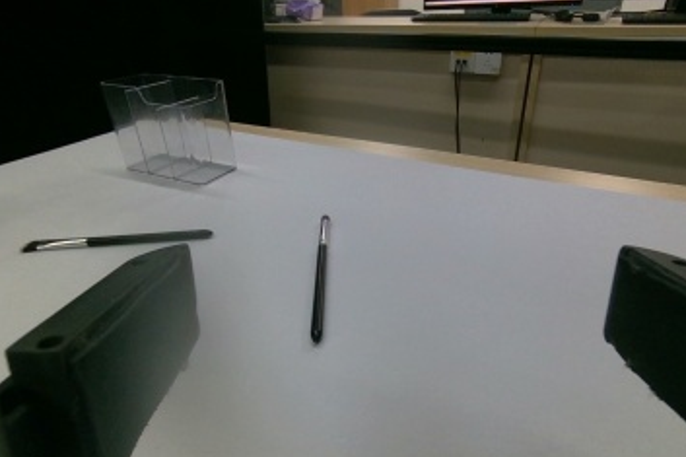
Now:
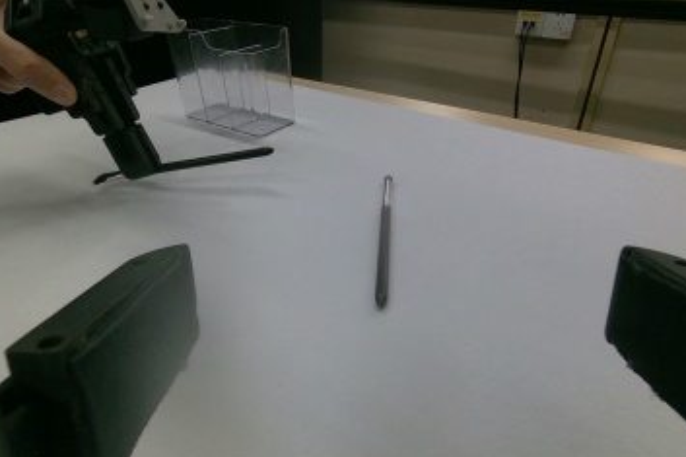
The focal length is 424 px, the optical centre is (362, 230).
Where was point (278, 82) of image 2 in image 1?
[218, 131]
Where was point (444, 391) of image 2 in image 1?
[376, 417]
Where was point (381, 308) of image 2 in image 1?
[317, 343]
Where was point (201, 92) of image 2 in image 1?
[140, 144]
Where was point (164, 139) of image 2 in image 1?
[104, 192]
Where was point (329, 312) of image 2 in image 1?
[268, 351]
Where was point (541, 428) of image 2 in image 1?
[464, 442]
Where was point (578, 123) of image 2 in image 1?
[514, 154]
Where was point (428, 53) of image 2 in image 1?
[371, 92]
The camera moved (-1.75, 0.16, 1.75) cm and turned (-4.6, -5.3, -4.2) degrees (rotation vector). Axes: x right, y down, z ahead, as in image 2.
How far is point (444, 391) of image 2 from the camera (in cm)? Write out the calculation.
Match in image 1: (376, 417)
Lens distortion: small
With the camera's turn undone = (376, 417) rotated by (4.6, 5.3, 4.2) degrees = (402, 381)
Disparity in x = 402 - 444 = -42 px
Pixels from centre = 402 - 362 = 40 px
Depth = (focal length * move right - pixels from centre * move ahead) / disparity = (424 * (-1.75) - 40 * 1.75) / (-42) = (-742 - 70) / (-42) = -812 / (-42) = 19.3 cm
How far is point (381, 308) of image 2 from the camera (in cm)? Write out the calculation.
Match in image 1: (317, 343)
Lens distortion: small
With the camera's turn undone = (317, 343) rotated by (4.6, 5.3, 4.2) degrees = (350, 305)
Disparity in x = 350 - 381 = -31 px
Pixels from centre = 350 - 362 = -12 px
Depth = (focal length * move right - pixels from centre * move ahead) / disparity = (424 * (-1.75) - (-12) * 1.75) / (-31) = (-742 - (-21)) / (-31) = -721 / (-31) = 23.3 cm
